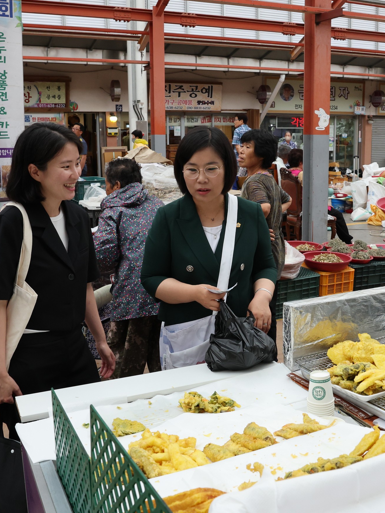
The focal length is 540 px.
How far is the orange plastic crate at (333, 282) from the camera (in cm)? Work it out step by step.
Opposite edges: (319, 283), (354, 278)
Actual size ≈ 33.2 cm
Apparent size = √((354 - 319)² + (283 - 278)²) = 35 px
Distance from the camera = focal length · actual size / apparent size = 540 · 33.2 / 35 = 512.2 cm
